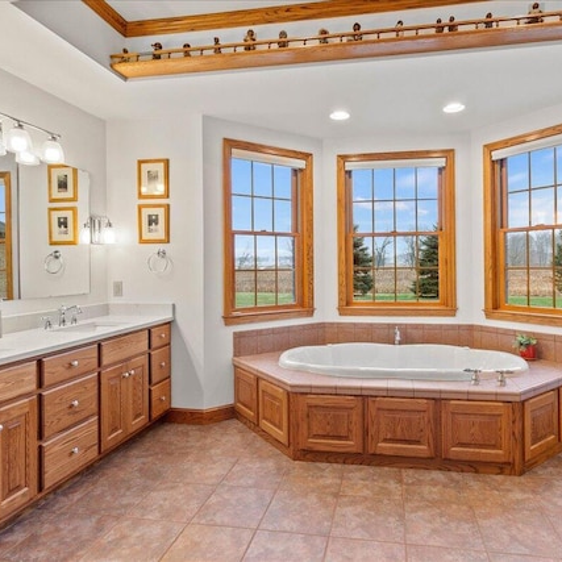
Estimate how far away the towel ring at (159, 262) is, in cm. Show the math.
Endpoints: (160, 247), (160, 274)
Real size ≈ 21.4 cm
Apparent size = 274 − 247 = 27 px
Focal length ≈ 440 px
Depth = focal length × real size ÷ apparent size = 440 × 21.4 ÷ 27 = 348.7 cm
